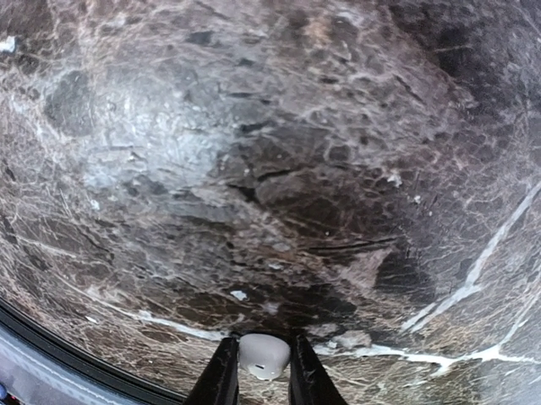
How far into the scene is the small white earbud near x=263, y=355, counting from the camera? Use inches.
It's about 3.4 in away.
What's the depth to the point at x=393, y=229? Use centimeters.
It's roughly 6.6 cm from the lens.
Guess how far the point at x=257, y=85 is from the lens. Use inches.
2.0 in from the camera.
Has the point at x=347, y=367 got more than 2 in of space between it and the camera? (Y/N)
Y
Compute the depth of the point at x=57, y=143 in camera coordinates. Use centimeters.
It's roughly 6.0 cm from the lens.
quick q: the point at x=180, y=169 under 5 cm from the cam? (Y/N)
N
